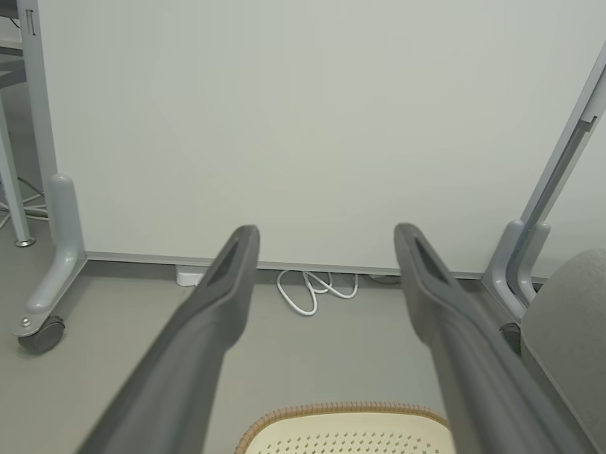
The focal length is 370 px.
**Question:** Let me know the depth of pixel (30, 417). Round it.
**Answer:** Approx. 22 inches

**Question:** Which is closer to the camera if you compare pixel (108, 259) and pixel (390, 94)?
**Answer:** Pixel (390, 94)

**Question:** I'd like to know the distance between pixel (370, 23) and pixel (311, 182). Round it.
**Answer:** Approx. 12 inches

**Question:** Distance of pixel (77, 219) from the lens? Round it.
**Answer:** Approx. 29 inches

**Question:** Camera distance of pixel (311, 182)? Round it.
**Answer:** Approx. 28 inches

